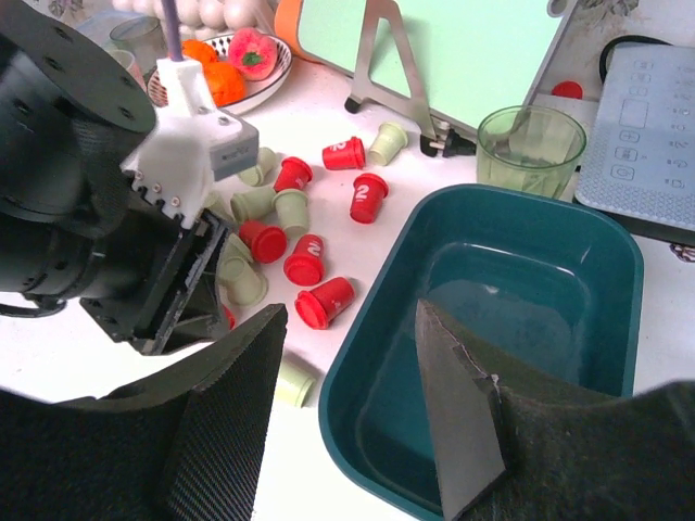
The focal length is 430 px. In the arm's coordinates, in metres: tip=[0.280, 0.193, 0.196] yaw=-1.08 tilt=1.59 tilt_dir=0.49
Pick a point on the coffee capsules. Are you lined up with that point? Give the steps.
Coffee capsules: pixel (306, 258)
Spot straight below the gripper: (381, 464)
Error right in the picture ≈ -0.053 m
Error up in the picture ≈ 0.158 m
Picture right, in the arm's axes = (cos(yaw), sin(yaw)) = (cos(-1.08), sin(-1.08)) = (0.471, -0.882)
Picture up, in the arm's axes = (-sin(yaw), cos(yaw)) = (0.882, 0.471)
Move = error right × picture right + error up × picture up = -0.053 × (0.471, -0.882) + 0.158 × (0.882, 0.471) = (0.114, 0.121) m
Target = tip + move = (0.280, 0.193) + (0.114, 0.121) = (0.394, 0.314) m
Length of the move = √(0.114² + 0.121²) = 0.166 m
Lined up (within 0.02 m)? 0.166 ≥ 0.02, so no
